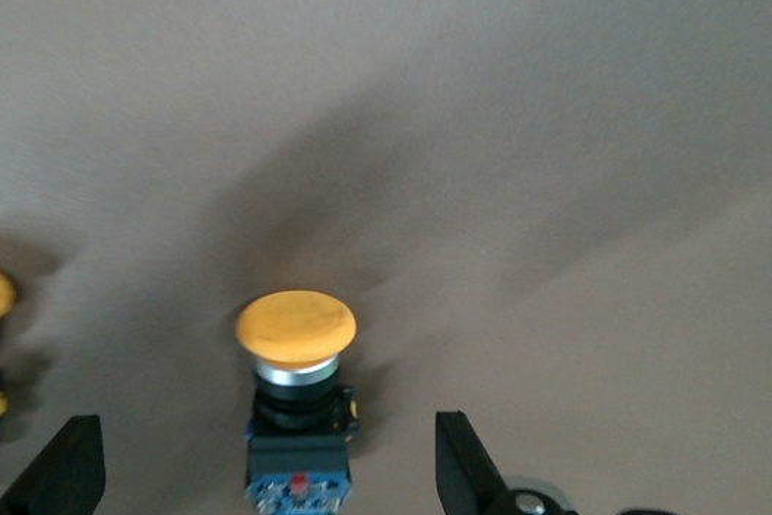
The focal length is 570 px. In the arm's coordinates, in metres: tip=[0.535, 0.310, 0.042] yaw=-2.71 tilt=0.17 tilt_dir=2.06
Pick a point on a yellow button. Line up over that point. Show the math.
Yellow button: at (293, 328)
Spot straight below the gripper: (272, 384)
Error right in the image ≈ 0.007 m
Error up in the image ≈ 0.019 m
Image right, in the arm's axes = (cos(yaw), sin(yaw)) = (cos(-2.71), sin(-2.71)) = (-0.908, -0.418)
Image up, in the arm's axes = (-sin(yaw), cos(yaw)) = (0.418, -0.908)
Move = error right × image right + error up × image up = 0.007 × (-0.908, -0.418) + 0.019 × (0.418, -0.908) = (0.002, -0.020) m
Target = tip + move = (0.535, 0.310) + (0.002, -0.020) = (0.537, 0.290) m
Length of the move = √(0.002² + (-0.020)²) = 0.02010 m
Lined up before the move (within 0.02 m)? 0.02010 ≥ 0.02, so no
